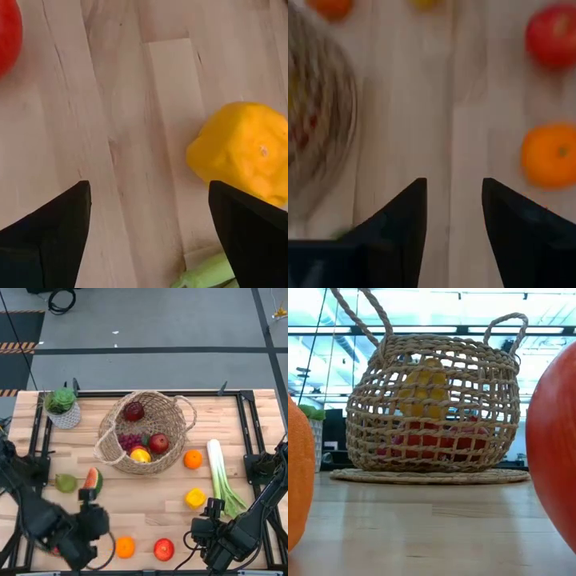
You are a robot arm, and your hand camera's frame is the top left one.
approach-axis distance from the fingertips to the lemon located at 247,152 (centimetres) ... 5.7
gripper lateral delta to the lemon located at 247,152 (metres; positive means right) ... +0.063
